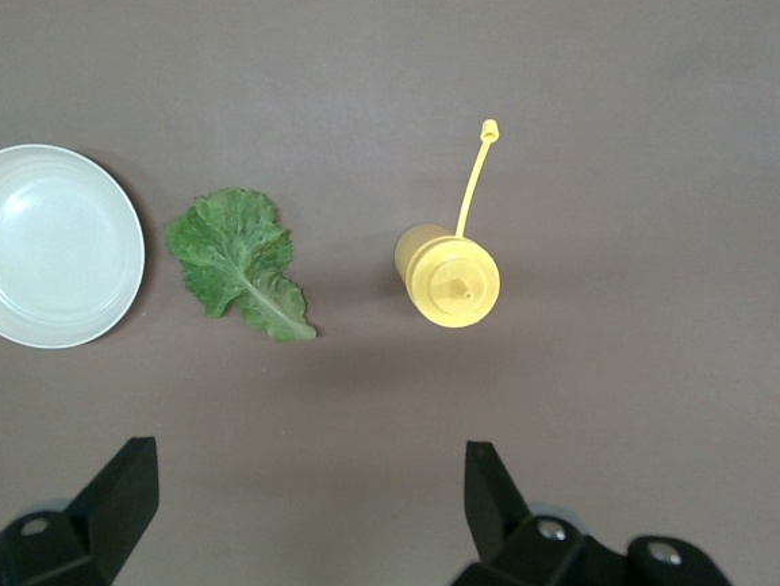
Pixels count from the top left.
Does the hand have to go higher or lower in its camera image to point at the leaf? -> up
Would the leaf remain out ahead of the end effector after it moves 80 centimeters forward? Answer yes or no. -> no
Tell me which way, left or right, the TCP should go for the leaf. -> left
